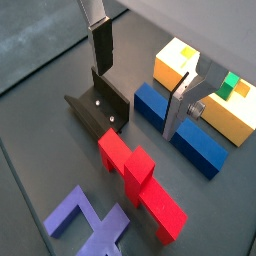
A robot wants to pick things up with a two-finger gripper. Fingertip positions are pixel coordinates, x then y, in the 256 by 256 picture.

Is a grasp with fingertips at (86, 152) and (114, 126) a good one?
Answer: No

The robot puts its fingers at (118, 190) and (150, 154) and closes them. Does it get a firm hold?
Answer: Yes

